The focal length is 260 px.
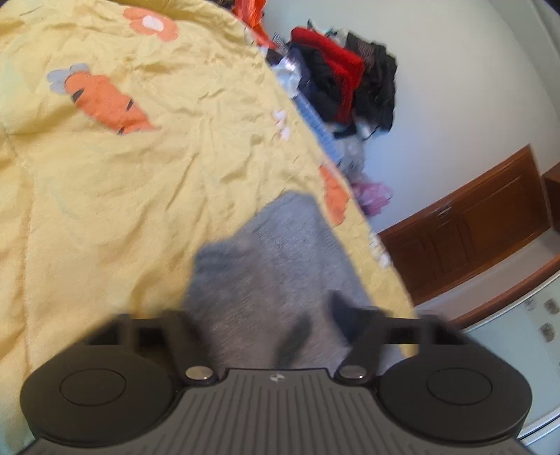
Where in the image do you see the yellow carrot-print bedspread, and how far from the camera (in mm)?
(123, 175), 127 mm

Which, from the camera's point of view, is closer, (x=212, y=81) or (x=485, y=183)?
(x=212, y=81)

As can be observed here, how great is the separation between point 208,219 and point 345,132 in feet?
5.576

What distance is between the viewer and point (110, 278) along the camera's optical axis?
100mm

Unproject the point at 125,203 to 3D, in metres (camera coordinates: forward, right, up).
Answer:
(0.122, -0.080, 0.016)

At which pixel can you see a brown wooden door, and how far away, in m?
(473, 238), 1.927 m

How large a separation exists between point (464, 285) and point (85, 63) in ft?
9.486

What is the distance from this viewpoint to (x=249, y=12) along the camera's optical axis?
507mm

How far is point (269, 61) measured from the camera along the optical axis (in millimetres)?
589

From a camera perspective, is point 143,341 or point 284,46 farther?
point 284,46

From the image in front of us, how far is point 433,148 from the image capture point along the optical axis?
6.077ft

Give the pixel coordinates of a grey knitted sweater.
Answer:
[280, 252]

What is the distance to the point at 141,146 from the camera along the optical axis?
0.481 ft

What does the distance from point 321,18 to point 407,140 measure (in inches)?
52.53

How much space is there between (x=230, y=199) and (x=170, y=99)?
0.107 meters

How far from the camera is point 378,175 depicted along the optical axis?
210.5cm

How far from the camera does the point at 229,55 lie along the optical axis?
0.352 m

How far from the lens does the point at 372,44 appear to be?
54.78 inches

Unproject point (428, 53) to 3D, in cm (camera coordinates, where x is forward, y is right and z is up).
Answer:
(154.2, 128.5, 151.7)
